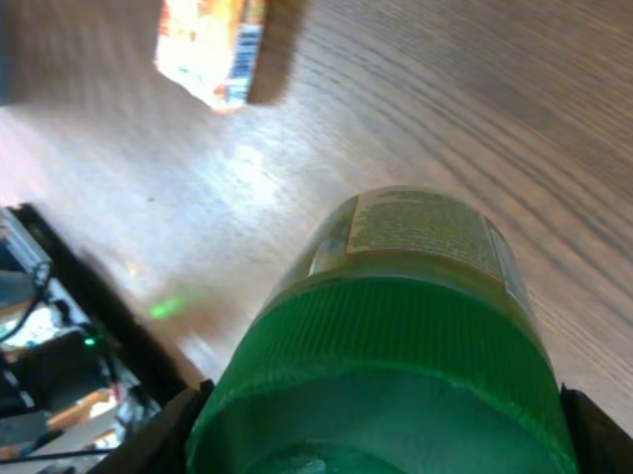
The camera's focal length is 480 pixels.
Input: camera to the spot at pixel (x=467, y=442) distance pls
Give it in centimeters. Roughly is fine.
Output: 6cm
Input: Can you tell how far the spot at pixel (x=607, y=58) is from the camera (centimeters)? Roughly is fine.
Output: 16cm
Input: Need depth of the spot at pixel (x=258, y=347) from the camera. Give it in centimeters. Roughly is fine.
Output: 7cm
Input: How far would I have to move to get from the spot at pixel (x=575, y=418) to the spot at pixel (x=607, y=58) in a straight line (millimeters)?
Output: 141mm
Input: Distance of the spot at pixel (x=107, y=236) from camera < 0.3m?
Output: no
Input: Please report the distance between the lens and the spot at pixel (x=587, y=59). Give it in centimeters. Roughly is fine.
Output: 16cm
